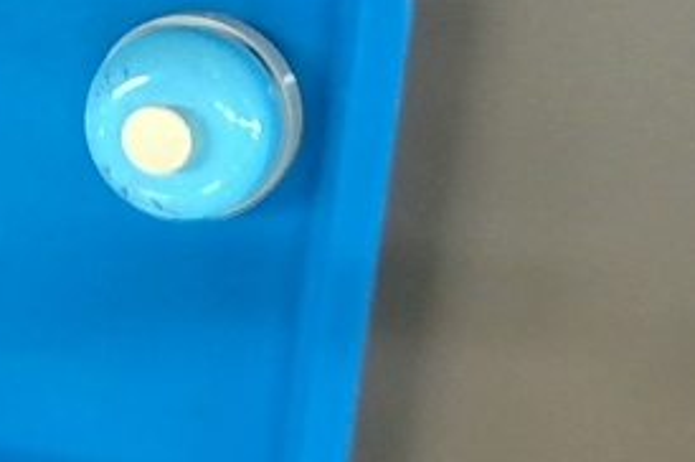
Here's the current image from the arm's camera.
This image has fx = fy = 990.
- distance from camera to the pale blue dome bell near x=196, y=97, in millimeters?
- The camera is separated from the pale blue dome bell near x=196, y=97 by 276 millimeters.
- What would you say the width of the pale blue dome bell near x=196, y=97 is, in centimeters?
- To fit around the pale blue dome bell near x=196, y=97, the fingers should spread 6.1 centimeters.
